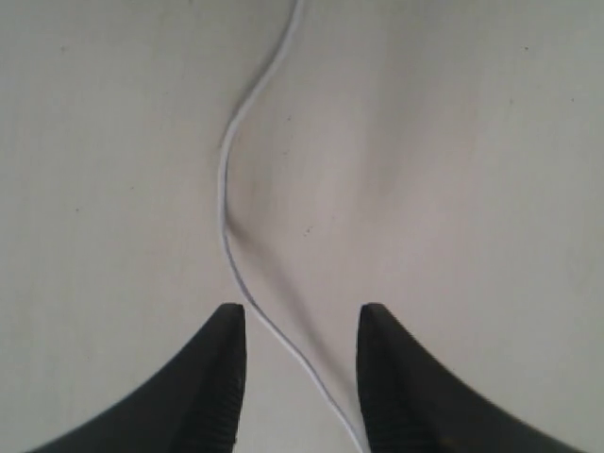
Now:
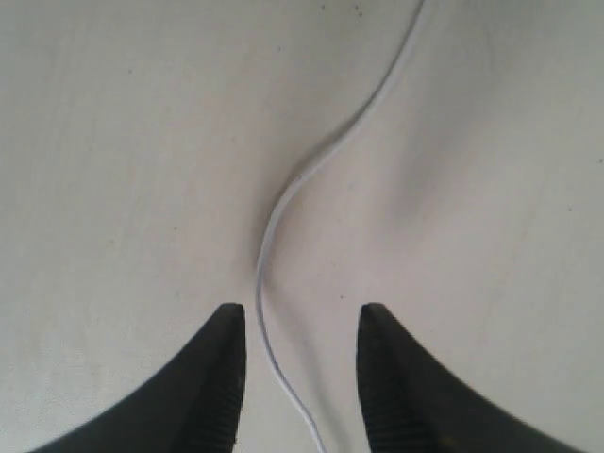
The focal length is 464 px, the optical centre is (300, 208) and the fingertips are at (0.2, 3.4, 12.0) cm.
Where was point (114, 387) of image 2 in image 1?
[103, 356]
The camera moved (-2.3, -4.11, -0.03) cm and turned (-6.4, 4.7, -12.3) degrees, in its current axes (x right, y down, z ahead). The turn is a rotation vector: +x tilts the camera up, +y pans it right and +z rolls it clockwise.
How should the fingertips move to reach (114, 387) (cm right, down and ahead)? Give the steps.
Same point in image 1: (103, 356)
Lens distortion: small
Corrected for the turn = (103, 356) rotated by (6.4, -4.7, 12.3) degrees = (40, 256)
Shift in y = 256 - 387 = -131 px
Pixels from centre = 256 - 208 = 48 px
Depth = (focal length * move down - pixels from centre * move ahead) / shift = (464 * (-4.11) - 48 * (-0.03)) / (-131) = (-1907.04 - (-1.44)) / (-131) = -1905.6 / (-131) = 14.5 cm
Right of the camera = (x - centre x) * depth / focal length = (114 - 300) * 14.5 / 464 = -5.8 cm
Down from the camera = (y - centre y) * depth / focal length = (387 - 208) * 14.5 / 464 = 5.6 cm
From the fingertips = (right, down, depth) - fingertips = (-5.8, 5.6, 14.5) - (0.2, 3.4, 12.0) = (-6.0, 2.2, 2.5) cm
If I closed now, would that point be between the fingertips? no
